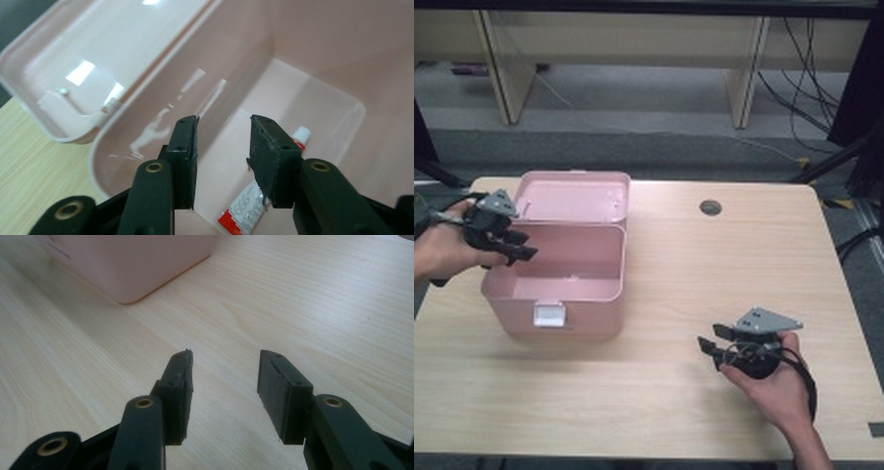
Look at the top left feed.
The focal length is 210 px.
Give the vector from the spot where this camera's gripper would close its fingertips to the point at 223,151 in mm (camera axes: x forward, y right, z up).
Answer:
(128, 10, -30)

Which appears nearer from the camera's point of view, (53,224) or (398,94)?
(53,224)

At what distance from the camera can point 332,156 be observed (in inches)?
8.80

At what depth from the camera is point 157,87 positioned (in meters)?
0.15

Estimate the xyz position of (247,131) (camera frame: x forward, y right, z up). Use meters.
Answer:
(0.246, 0.047, -0.016)

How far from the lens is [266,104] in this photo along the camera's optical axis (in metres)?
0.25

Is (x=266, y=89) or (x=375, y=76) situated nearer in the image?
(x=375, y=76)

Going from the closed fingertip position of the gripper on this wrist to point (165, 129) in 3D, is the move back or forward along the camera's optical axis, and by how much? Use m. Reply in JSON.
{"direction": "forward", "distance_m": 0.077}

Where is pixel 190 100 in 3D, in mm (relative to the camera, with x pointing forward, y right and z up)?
(202, -16, 17)

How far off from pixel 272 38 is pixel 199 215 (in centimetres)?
21.5

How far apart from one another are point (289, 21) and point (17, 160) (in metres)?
0.37

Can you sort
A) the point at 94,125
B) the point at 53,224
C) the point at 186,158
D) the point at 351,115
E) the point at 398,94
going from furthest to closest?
the point at 351,115 → the point at 398,94 → the point at 94,125 → the point at 186,158 → the point at 53,224

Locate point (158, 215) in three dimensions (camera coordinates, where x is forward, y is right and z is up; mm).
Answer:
(52, -12, -24)

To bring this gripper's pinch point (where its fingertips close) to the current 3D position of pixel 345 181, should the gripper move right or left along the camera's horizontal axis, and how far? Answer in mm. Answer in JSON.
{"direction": "right", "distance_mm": 31}

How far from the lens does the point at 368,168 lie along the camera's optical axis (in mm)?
208

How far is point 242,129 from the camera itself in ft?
0.81

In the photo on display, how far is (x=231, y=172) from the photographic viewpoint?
9.11 inches

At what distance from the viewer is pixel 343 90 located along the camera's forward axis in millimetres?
247

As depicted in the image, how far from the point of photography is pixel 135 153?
0.547ft

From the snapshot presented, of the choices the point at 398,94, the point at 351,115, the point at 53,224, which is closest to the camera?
the point at 53,224

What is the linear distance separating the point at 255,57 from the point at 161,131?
0.532 ft

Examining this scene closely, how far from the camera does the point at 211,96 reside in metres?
0.24

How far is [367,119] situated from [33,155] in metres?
0.41

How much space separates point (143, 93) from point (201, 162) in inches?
4.87

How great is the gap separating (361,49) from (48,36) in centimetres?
31.8

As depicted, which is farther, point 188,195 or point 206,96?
point 206,96

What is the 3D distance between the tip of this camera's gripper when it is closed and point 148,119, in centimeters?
7.3
